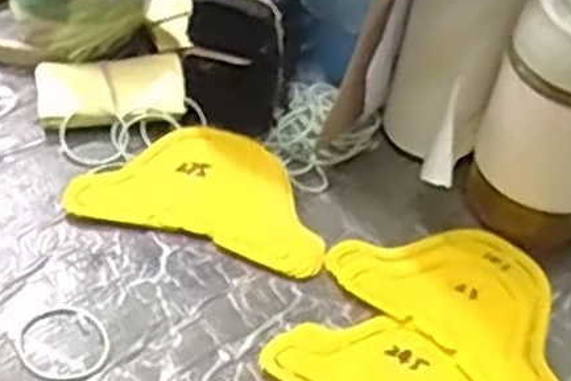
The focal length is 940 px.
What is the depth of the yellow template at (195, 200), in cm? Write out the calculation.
Edges: (67, 183), (325, 256)
Physical span ≈ 16.3 cm
Apparent span = sqrt((325 - 67)^2 + (256 - 183)^2) = 268 px
Depth = focal length * physical span / apparent span = 940 * 16.3 / 268 = 57.2 cm
